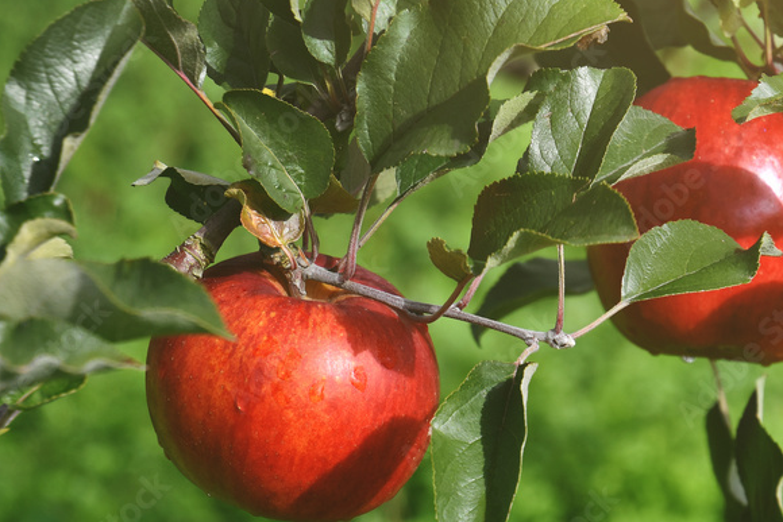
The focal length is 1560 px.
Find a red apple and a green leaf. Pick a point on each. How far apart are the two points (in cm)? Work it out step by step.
Red apple: at (294, 397), depth: about 42.5 cm
Green leaf: at (462, 55), depth: about 39.1 cm
Offset in the image plane: about 9.9 cm
Depth offset = 42.5 - 39.1 = 3.4 cm
Distance = sqrt(offset in the image plane^2 + depth offset^2) = sqrt(9.9^2 + 3.4^2) = 10.5 cm
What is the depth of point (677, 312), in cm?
47.8
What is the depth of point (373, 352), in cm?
42.9
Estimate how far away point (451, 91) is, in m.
0.39
